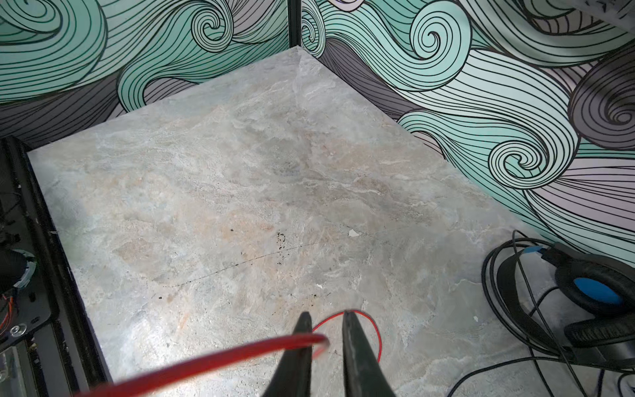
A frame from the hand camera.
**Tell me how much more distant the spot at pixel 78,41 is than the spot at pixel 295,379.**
Estimated 38.3 cm.

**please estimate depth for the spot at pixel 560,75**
Somewhere near 36.1 cm.

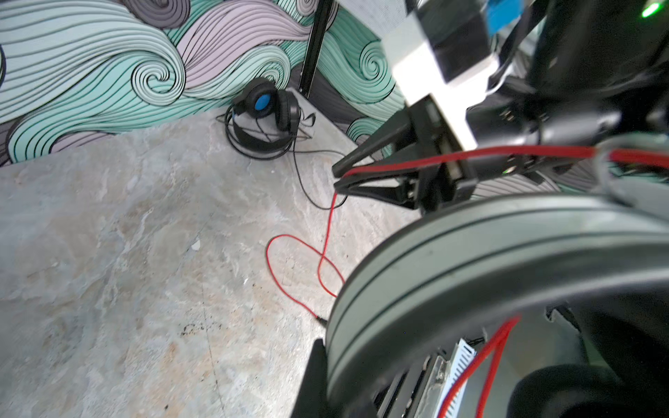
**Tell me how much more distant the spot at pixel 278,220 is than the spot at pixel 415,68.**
Estimated 41.2 cm.

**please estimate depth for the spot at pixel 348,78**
Somewhere near 77.8 cm.

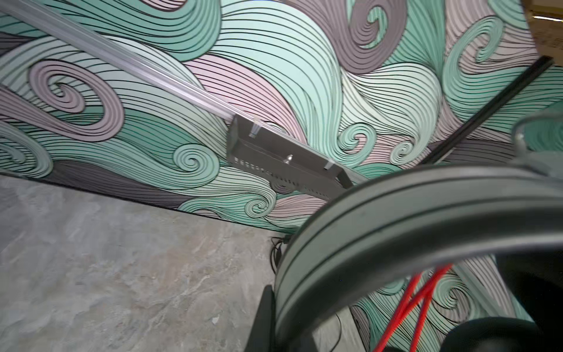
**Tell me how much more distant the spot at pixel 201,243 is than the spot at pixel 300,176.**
Estimated 14.6 cm.

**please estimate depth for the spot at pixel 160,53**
Somewhere near 41.8 cm.

